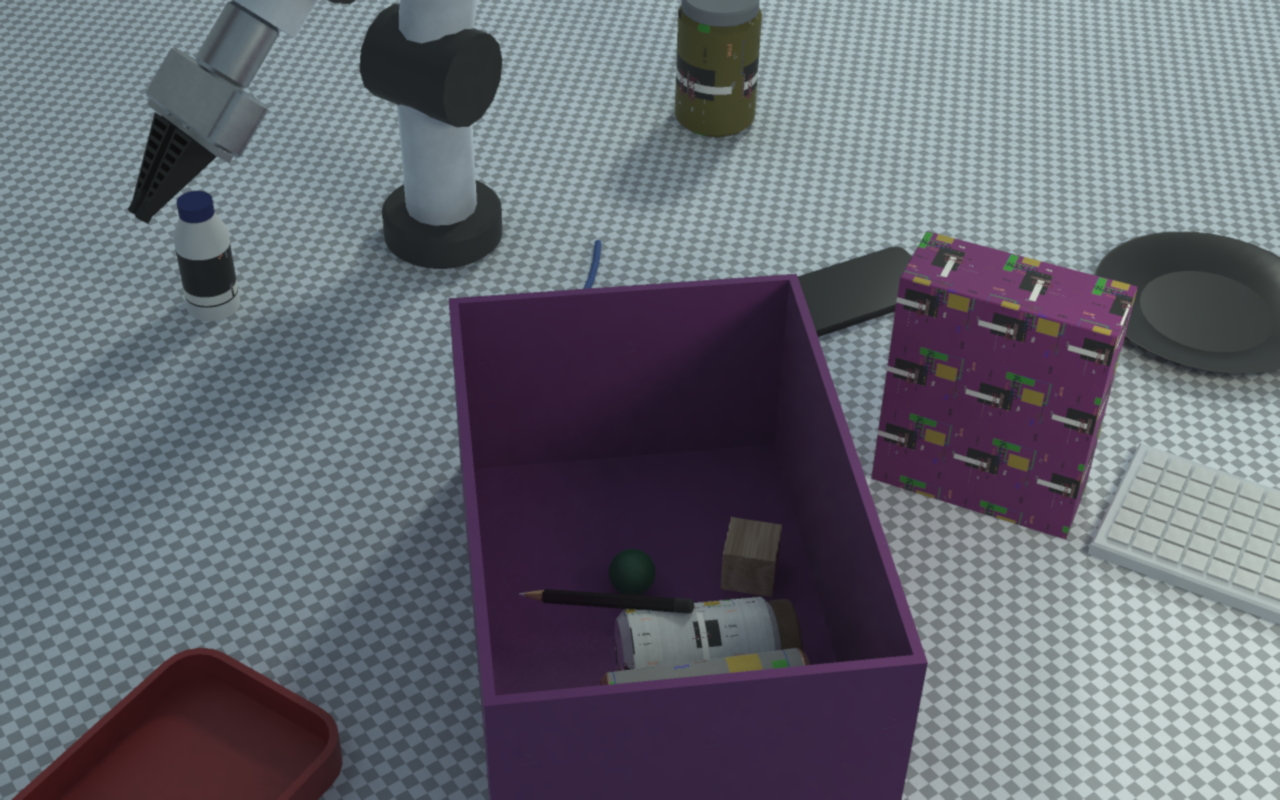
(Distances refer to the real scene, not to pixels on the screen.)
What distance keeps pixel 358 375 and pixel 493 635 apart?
318mm

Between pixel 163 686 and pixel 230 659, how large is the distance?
0.049 m

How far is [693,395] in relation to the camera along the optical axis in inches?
53.44

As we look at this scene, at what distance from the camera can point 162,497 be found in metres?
1.352

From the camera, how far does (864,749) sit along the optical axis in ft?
3.494

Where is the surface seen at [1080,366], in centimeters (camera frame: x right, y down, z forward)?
(31.1, -2.4, 122.7)

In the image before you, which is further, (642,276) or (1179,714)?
(642,276)

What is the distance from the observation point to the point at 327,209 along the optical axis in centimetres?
164.6

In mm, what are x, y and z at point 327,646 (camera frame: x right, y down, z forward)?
(-223, 176, 1241)

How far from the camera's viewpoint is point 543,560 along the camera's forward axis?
4.276 ft

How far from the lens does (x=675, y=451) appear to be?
1394 millimetres

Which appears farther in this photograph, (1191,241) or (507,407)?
(1191,241)

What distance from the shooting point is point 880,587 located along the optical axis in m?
1.089

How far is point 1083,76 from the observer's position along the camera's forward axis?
1.852 metres

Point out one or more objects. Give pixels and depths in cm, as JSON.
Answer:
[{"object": "bottle", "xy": [205, 258], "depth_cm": 147.3}, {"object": "pencil", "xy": [612, 600], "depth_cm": 117.8}]

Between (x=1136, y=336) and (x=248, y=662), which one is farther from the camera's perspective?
(x=1136, y=336)

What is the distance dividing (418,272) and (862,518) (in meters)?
0.600

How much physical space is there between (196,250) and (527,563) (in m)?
0.417
